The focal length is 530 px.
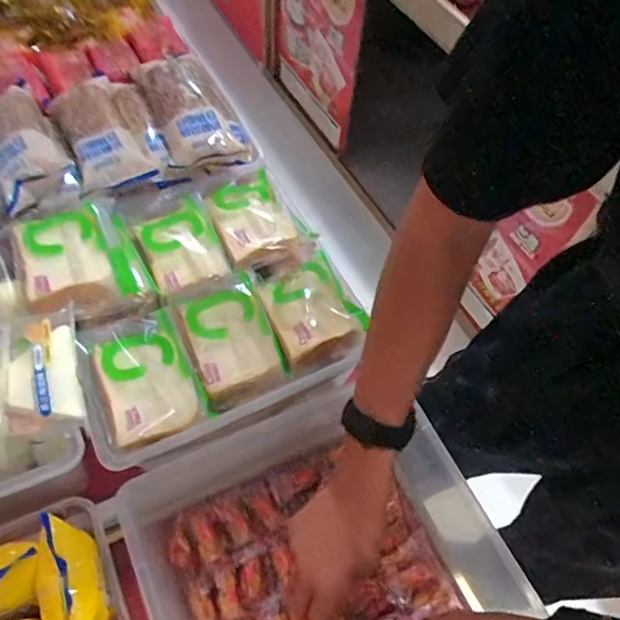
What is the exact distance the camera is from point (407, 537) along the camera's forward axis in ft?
1.796

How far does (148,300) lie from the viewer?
537 millimetres

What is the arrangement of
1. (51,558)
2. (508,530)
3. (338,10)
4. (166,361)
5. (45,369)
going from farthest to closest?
(338,10)
(508,530)
(166,361)
(45,369)
(51,558)

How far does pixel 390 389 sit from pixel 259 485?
0.737 ft

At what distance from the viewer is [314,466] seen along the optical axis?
589mm

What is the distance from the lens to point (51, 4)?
689 millimetres

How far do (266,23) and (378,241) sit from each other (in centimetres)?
85.9

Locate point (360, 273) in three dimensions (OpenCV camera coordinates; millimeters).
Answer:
(196, -141, 2060)

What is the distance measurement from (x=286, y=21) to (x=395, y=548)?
4.873ft

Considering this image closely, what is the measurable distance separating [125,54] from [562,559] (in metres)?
0.841

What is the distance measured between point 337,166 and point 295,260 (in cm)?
132.9

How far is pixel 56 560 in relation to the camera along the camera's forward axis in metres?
0.388

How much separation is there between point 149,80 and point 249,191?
0.560 ft

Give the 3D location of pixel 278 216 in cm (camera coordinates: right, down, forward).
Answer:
(-3.5, -10.5, 59.4)

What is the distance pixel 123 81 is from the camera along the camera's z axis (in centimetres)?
63.5

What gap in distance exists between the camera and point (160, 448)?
0.466 m

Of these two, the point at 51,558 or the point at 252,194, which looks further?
the point at 252,194

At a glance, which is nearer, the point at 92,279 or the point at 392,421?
the point at 392,421

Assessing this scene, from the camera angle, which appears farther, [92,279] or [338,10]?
[338,10]

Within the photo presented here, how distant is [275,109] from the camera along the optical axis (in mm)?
1804

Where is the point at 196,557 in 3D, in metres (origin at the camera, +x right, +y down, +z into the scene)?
(-0.112, 0.244, 0.511)

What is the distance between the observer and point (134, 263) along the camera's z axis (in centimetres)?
53.8

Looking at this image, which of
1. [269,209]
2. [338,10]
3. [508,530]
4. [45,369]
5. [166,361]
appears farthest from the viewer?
[338,10]
